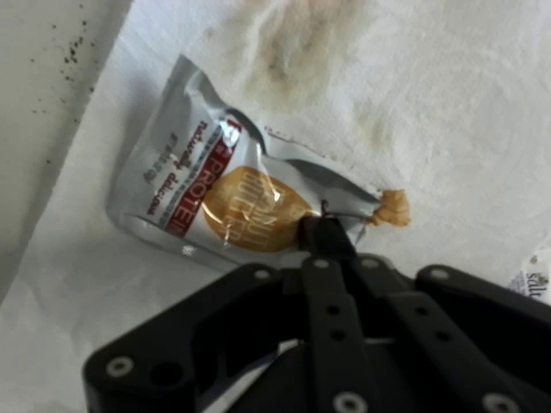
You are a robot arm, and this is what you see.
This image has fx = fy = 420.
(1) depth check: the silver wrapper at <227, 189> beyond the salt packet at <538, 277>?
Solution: no
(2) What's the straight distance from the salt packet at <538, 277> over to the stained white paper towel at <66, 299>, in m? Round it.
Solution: 0.20 metres
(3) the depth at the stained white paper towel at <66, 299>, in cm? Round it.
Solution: 17 centimetres
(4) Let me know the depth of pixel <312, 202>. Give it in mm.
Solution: 157 millimetres
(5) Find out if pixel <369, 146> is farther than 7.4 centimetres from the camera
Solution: yes
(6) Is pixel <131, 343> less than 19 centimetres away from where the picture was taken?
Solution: yes
